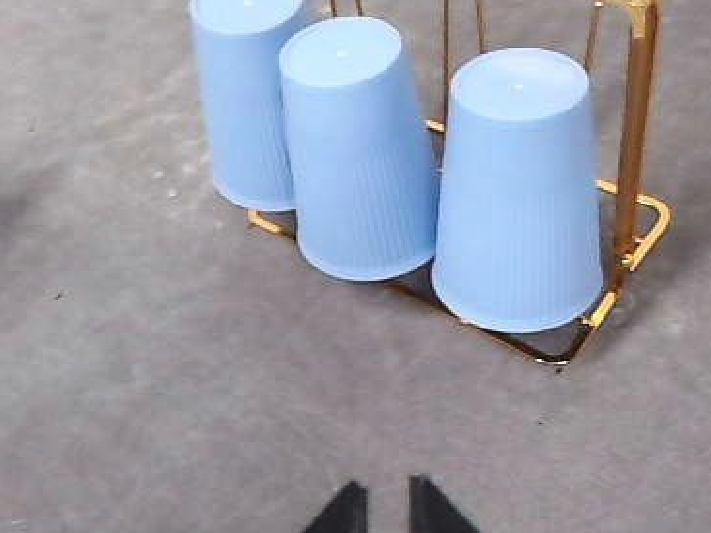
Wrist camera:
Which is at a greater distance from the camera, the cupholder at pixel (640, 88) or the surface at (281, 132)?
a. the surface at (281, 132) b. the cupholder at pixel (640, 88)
a
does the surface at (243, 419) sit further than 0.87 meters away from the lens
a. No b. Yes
a
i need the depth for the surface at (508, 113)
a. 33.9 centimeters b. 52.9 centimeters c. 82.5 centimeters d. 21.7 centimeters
a
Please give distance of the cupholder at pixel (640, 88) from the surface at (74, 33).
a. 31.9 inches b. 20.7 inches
b
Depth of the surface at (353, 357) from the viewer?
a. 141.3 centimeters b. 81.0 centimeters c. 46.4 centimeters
c
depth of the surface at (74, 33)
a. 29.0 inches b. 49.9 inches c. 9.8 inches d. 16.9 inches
a
